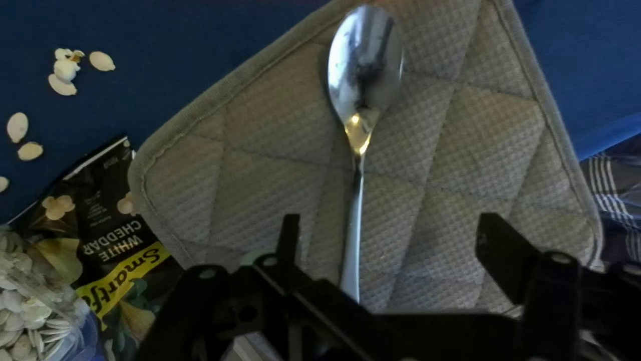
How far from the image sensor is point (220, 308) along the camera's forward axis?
103 mm

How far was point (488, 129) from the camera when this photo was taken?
0.19m

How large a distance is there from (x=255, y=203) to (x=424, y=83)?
0.10 metres

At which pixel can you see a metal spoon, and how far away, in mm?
[358,137], 185 mm

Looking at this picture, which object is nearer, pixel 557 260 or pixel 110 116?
pixel 557 260

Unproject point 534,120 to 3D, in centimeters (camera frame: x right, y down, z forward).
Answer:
(10.7, -3.2, 18.7)

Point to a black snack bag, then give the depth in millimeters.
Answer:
(110,221), 280 millimeters

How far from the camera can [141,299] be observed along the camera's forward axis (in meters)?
0.25

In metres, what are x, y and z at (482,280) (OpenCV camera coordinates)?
(0.092, 0.056, 0.212)

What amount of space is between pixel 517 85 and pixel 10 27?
0.34m

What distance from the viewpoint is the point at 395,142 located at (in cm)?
18.8

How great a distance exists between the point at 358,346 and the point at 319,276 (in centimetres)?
13.0

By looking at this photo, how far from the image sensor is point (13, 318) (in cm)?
29.2

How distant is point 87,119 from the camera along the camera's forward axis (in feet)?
0.94

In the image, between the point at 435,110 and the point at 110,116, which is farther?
the point at 110,116

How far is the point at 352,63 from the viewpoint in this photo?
0.17 meters

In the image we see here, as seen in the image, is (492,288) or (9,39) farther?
(9,39)

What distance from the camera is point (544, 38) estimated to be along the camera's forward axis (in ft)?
1.02

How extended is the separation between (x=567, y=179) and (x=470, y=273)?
0.07m
